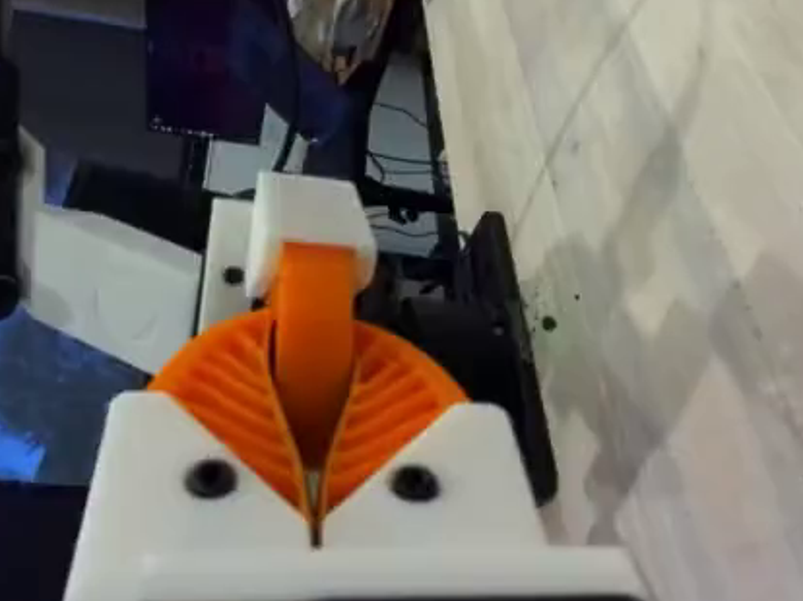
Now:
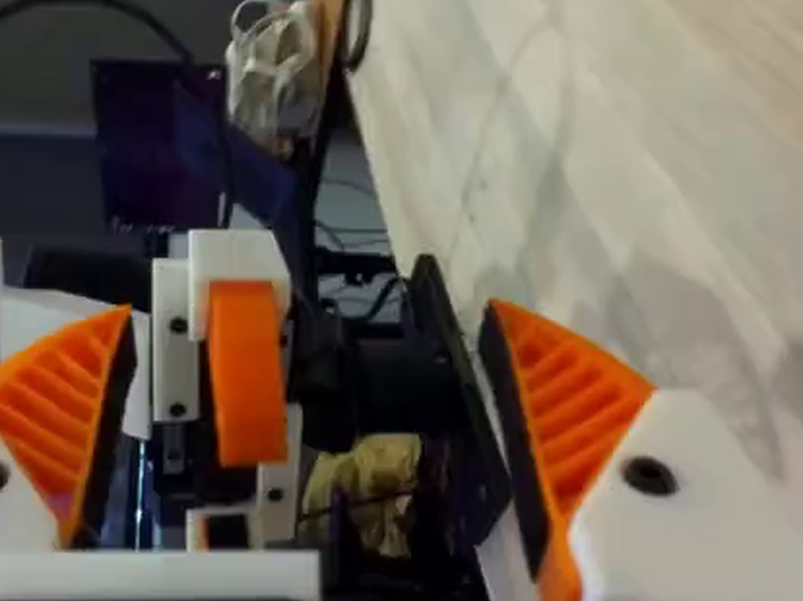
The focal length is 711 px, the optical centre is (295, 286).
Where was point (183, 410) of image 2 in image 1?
hidden
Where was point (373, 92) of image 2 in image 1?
[452, 22]
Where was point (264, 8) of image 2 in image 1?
out of view
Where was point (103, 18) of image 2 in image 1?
out of view
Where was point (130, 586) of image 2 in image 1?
on the gripper
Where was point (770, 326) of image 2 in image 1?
out of view
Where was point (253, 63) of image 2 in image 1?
out of view
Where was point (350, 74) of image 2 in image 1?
out of view
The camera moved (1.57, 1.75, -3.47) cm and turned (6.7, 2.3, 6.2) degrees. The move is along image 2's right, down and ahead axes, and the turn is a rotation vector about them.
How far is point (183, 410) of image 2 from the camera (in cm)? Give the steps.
In image 1: hidden, so can't triangulate
Depth by eye ≈ 31.4 cm
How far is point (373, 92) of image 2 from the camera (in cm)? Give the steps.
In image 1: (452, 22)
Lens distortion: small
With the camera's turn undone = (452, 22) rotated by (-6.7, -2.3, -6.2) degrees = (394, 101)
Shift in x = 394 - 373 = 21 px
Pixels from centre = 394 - 295 = 99 px
Depth = (focal length * move right - pixels from centre * move ahead) / shift = (711 * 1.57 - 99 * (-3.47)) / 21 = (1116.27 - (-343.53)) / 21 = 1459.8 / 21 = 69.5 cm
